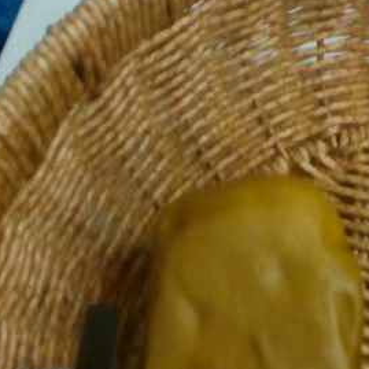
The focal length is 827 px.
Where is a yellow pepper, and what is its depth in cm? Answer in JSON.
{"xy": [255, 320], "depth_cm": 19.6}
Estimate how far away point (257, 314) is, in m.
0.197
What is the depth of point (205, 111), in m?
0.250
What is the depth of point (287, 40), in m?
0.248
